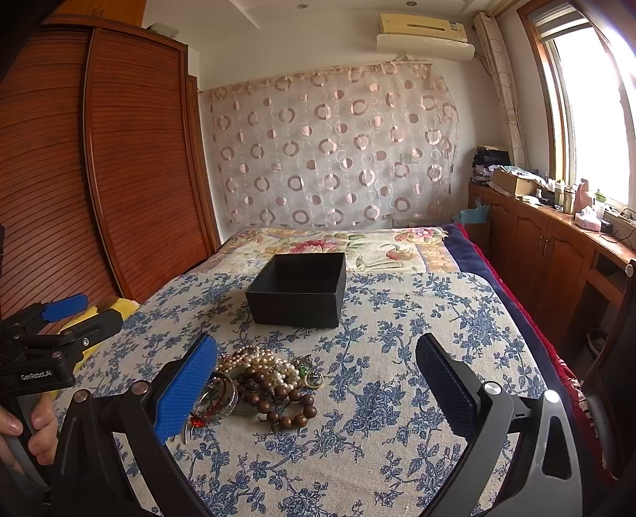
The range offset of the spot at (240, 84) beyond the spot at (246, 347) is 4.7ft.
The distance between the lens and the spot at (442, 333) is 0.9ft.
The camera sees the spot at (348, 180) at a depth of 6.7ft.
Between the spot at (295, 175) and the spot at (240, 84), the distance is 3.6ft.
